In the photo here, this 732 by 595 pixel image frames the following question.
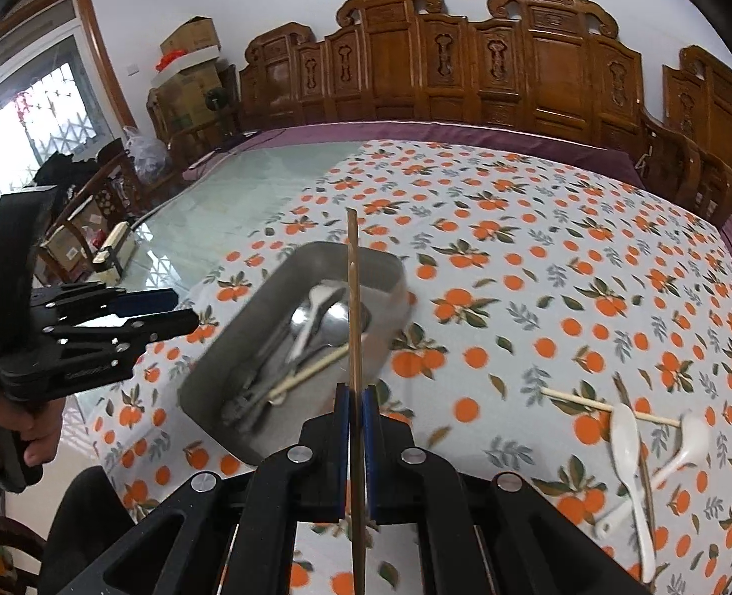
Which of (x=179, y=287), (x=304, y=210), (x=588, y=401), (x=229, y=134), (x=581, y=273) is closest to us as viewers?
(x=588, y=401)

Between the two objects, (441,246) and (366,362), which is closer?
(366,362)

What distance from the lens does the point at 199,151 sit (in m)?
1.48

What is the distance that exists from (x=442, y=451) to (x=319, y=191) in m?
0.46

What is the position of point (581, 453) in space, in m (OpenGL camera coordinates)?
(0.165, -0.114, -0.168)

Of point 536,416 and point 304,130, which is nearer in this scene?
point 536,416

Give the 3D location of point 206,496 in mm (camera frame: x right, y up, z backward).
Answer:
(-38, -47, -56)

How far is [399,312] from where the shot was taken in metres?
0.27

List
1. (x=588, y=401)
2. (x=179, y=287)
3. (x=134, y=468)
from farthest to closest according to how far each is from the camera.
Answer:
1. (x=179, y=287)
2. (x=134, y=468)
3. (x=588, y=401)

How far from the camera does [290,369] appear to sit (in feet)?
0.87

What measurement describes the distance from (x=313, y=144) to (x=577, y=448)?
0.84m

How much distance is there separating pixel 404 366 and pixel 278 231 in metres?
0.30

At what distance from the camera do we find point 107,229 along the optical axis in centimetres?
89.0

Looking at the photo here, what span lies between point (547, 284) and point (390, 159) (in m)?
0.42

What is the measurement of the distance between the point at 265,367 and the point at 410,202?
1.011 ft

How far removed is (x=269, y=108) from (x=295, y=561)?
1983mm

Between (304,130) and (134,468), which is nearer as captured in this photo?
(134,468)

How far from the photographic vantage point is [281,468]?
0.07m

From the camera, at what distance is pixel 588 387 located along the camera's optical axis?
20.3 cm

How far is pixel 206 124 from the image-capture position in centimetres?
145.6

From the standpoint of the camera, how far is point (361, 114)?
4.212 feet

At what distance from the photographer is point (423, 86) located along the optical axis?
3.510ft

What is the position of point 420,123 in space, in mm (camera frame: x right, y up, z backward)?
(222, 702, -1086)
